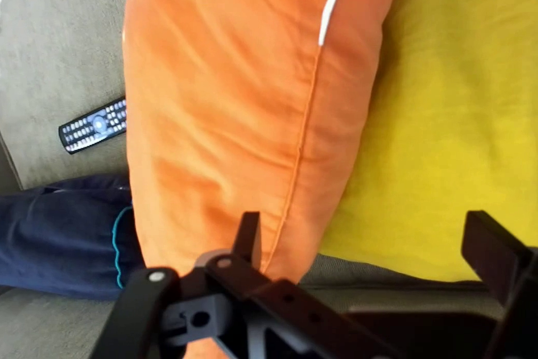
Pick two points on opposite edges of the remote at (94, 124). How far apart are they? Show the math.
True size: about 4.7 cm
Opposite edges: (89, 112), (102, 140)
Apparent size = sqrt((102 - 89)^2 + (140 - 112)^2) = 31 px
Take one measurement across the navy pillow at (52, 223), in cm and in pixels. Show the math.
True size: about 16.4 cm
Opposite edges: (52, 184), (52, 292)
Apparent size = 292 - 184 = 108 px
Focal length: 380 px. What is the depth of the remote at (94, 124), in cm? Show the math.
Depth = focal length * true size / apparent size = 380 * 4.7 / 31 = 57.6 cm
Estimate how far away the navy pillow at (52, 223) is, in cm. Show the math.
Depth = focal length * true size / apparent size = 380 * 16.4 / 108 = 57.7 cm
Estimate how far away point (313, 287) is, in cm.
50.6
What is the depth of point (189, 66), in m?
0.257
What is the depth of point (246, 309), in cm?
9.5
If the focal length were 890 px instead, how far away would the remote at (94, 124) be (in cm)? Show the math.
Depth = focal length * true size / apparent size = 890 * 4.7 / 31 = 134.9 cm
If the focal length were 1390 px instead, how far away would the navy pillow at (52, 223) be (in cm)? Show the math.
Depth = focal length * true size / apparent size = 1390 * 16.4 / 108 = 211.1 cm
